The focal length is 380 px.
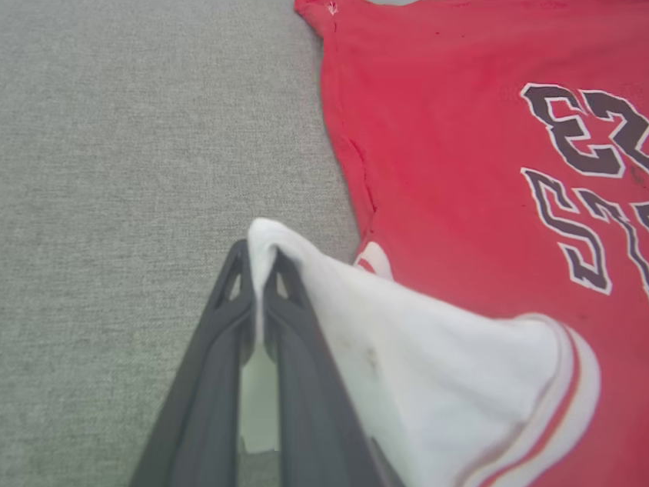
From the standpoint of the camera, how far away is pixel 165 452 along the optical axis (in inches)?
2.05

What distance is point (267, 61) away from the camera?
0.762ft

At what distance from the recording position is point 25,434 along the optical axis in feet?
0.349

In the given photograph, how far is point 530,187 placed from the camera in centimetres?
21.1

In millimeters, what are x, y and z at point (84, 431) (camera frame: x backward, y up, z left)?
(-111, -60, 75)

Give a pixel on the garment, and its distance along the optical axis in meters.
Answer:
(474, 151), 0.220 meters

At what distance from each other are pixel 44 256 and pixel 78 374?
5.0 cm

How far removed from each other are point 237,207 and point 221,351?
106 mm

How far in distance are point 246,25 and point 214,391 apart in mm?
272

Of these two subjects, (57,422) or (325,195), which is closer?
(57,422)

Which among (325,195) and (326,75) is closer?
(325,195)

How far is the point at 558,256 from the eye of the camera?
0.189 meters

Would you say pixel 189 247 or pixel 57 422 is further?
pixel 189 247

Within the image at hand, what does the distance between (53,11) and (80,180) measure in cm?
18.1

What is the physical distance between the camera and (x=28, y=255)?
132 mm

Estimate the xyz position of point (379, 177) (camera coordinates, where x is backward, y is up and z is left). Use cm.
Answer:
(-18.9, 3.3, -2.7)

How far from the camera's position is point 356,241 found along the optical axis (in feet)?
0.555

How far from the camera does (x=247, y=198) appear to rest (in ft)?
0.553
